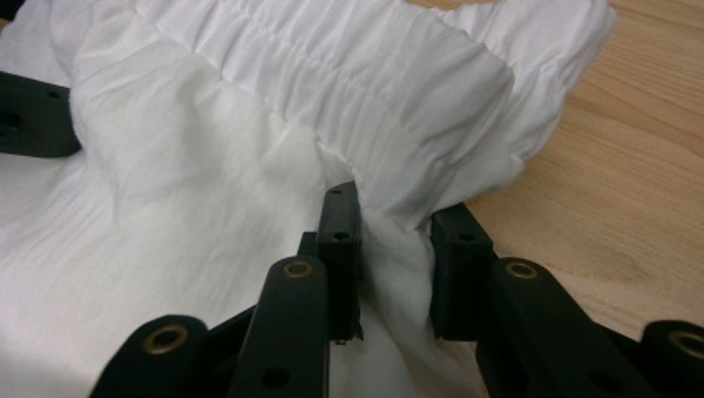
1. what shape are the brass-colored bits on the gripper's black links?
small round rings
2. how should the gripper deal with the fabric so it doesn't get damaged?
hold a fold of it firmly but gently, and lift slowly so it doesn't snag or stretch too far.
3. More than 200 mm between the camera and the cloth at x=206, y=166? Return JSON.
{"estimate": false}
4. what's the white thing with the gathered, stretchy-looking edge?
it's a piece of white fabric with an elasticated edge, probably a garment.
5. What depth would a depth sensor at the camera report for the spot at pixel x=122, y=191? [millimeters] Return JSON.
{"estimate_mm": 101}
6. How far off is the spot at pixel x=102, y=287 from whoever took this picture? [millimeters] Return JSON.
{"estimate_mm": 95}
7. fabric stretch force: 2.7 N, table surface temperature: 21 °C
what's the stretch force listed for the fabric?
the fabric's stretch force is listed as 2.7 N.
